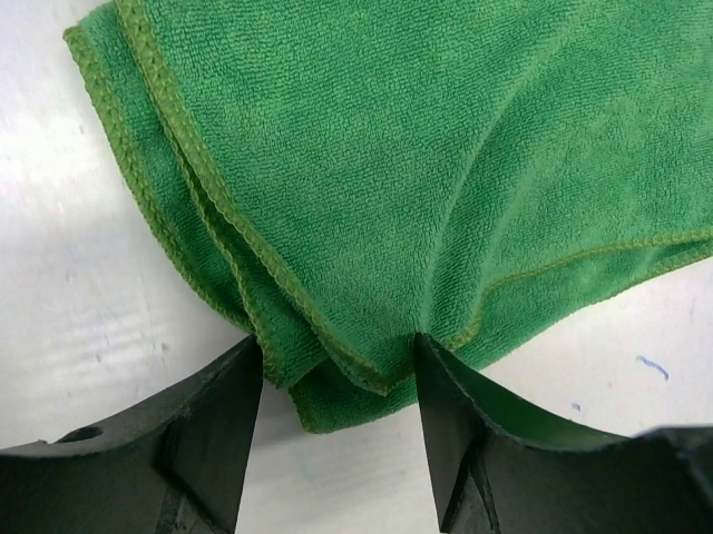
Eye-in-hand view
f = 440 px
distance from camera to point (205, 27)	12 cm.
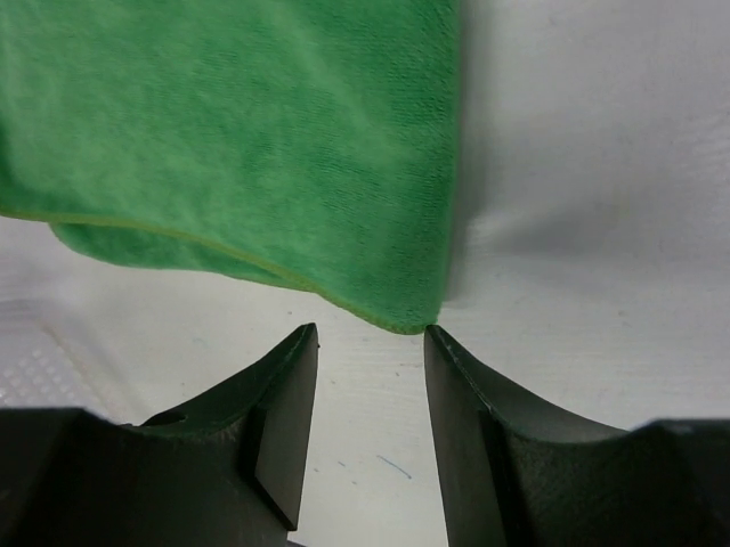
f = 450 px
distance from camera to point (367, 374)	24 cm.
